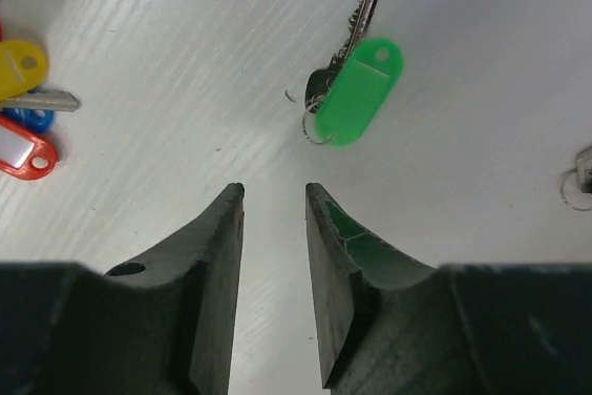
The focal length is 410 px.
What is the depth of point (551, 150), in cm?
17.8
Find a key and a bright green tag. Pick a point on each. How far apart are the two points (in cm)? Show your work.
Key: pixel (320, 80), depth ≈ 16.8 cm
Bright green tag: pixel (372, 69), depth ≈ 16.1 cm
Difference in the image plane ≈ 2.0 cm
Depth difference = 16.8 - 16.1 = 0.7 cm
Straight-line distance = √(difference in the image plane² + depth difference²) = √(2.0² + 0.7²) = 2.1 cm
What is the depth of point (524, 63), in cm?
16.1
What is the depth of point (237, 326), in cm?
23.3
